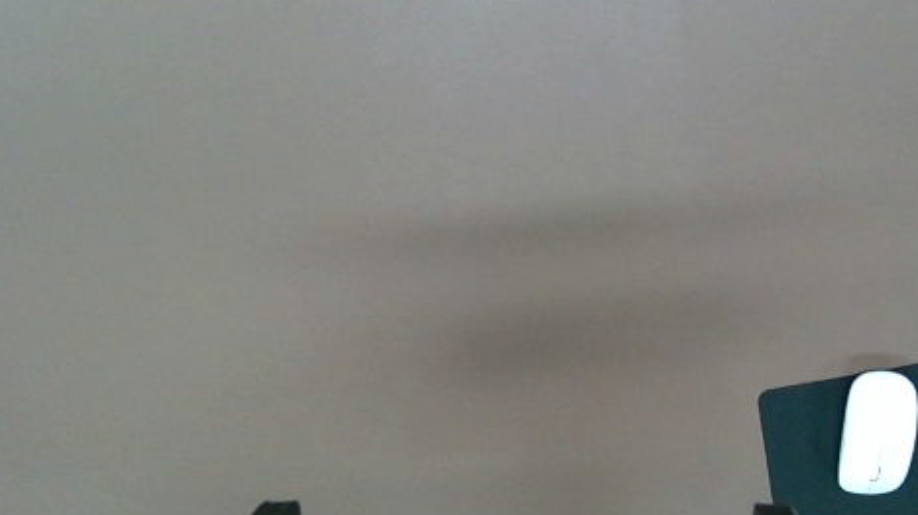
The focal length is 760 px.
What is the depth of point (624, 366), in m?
0.625
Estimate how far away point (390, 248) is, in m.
0.603
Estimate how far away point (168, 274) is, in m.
0.610
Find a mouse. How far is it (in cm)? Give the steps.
Pixel: (881, 405)
Endpoints: (844, 429), (915, 437)
Span in pixels = sqrt((915 - 844)^2 + (437 - 429)^2) = 71 px
True span: about 5.8 cm
Distance from the camera = focal length * true span / span in pixels = 760 * 5.8 / 71 = 62.1 cm
